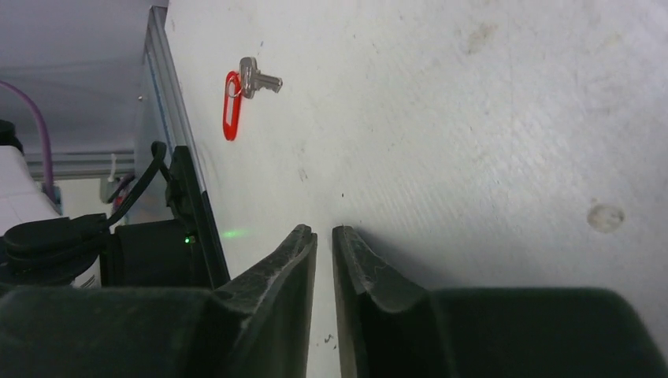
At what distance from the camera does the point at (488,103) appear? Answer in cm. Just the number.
9.4
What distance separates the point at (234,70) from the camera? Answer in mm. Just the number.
231
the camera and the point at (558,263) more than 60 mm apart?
Yes.
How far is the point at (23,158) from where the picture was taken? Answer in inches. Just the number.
14.3
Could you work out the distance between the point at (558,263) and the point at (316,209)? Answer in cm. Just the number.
10.4
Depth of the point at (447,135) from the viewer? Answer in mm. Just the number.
105
